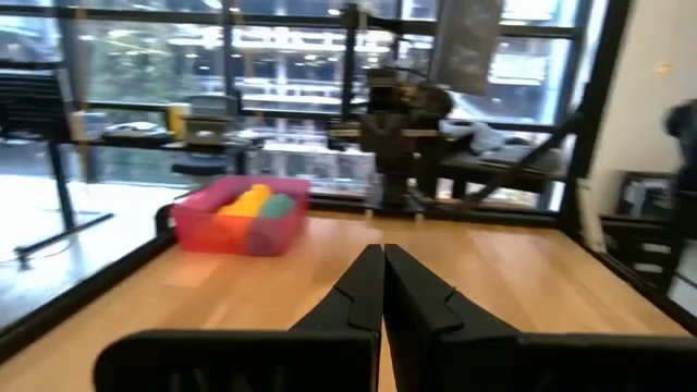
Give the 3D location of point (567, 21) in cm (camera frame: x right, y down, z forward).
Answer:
(184.4, -152.6, 297.5)

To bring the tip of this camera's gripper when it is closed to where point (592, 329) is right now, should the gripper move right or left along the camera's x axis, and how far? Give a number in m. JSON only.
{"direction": "right", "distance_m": 0.273}

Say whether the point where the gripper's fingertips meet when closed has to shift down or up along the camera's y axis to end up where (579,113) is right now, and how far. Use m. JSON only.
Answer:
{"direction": "up", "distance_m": 0.184}

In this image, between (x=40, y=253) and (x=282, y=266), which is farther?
(x=40, y=253)

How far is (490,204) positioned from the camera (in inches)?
32.02

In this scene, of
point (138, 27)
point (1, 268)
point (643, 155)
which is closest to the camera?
point (1, 268)

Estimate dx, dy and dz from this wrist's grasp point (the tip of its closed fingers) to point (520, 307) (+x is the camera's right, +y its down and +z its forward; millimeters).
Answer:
(204, 118, 336)

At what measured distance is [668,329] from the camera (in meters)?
0.42

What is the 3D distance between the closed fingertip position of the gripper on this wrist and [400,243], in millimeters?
519

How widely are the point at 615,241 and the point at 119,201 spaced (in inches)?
151.96

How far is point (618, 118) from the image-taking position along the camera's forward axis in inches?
103.86

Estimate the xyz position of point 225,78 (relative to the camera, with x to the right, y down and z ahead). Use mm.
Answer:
(-1170, -1128, 3268)

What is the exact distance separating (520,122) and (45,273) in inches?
149.63

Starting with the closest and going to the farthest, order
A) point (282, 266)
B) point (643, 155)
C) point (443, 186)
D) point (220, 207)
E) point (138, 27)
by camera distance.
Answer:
point (282, 266)
point (220, 207)
point (443, 186)
point (643, 155)
point (138, 27)

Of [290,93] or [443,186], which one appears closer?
[443,186]

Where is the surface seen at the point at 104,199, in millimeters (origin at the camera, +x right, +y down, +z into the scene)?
(-2414, -3, 3406)

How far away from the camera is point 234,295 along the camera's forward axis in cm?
44.1

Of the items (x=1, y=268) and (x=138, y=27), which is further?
(x=138, y=27)

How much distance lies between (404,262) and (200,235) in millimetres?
519

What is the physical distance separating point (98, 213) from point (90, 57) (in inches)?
58.51

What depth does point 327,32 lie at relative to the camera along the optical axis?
3.12 metres

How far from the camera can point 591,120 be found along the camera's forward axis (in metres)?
0.67

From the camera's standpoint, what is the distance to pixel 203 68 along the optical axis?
3.25m

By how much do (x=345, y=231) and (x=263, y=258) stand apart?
0.18 meters

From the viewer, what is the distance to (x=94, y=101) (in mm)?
3387

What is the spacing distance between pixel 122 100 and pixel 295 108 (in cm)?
169.1

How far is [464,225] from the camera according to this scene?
28.44 inches
